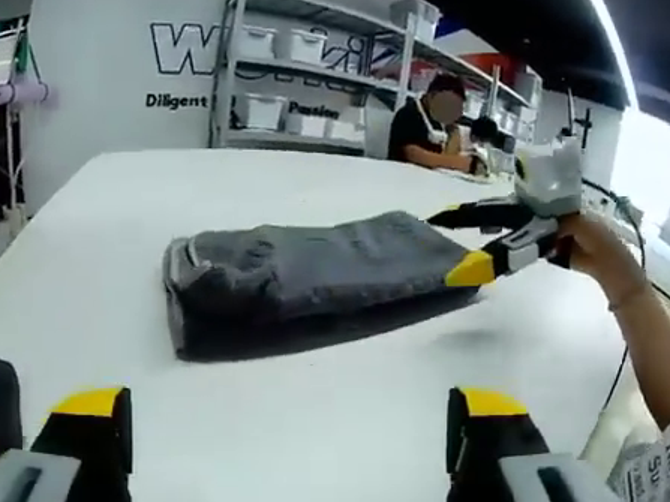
Query: From this vantage point, how far off is the folded grey fleece towel seen at (311, 273)?
[A] 8.3 cm [B] 27.7 cm [C] 4.6 cm [D] 15.2 cm
Result: [B]
Query: From this vantage point, how far off is the surface at (300, 104)?
[A] 448.1 cm [B] 275.8 cm
Result: [B]
Query: From this vantage point, how far off is the white round table seen at (281, 394)?
[A] 34.7 cm [B] 19.9 cm [C] 11.4 cm [D] 6.6 cm
Result: [B]
Query: From this vantage point, how far off is the surface at (126, 149)?
[A] 208.8 cm [B] 359.4 cm
Result: [A]
Query: From this vantage point, how far off is the surface at (403, 385)?
[A] 22.6 cm [B] 15.3 cm
Result: [A]
